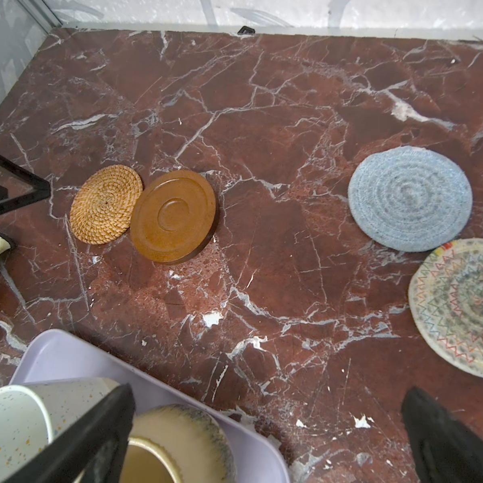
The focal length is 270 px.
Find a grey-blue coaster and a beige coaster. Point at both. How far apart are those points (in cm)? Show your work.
Grey-blue coaster: pixel (409, 188), depth ≈ 26.6 cm
Beige coaster: pixel (106, 198), depth ≈ 35.7 cm
Difference across the image ≈ 34.8 cm
Depth difference = 35.7 − 26.6 = 9.1 cm
Straight-line distance = √(difference across the image² + depth difference²) = √(34.8² + 9.1²) = 36.0 cm
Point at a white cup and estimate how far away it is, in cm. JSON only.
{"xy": [20, 416], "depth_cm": 21.9}
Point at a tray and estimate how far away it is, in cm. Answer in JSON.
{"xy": [58, 356], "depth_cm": 30.0}
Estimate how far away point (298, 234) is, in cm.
28.3
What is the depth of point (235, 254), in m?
0.293
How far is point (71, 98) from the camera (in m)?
0.453
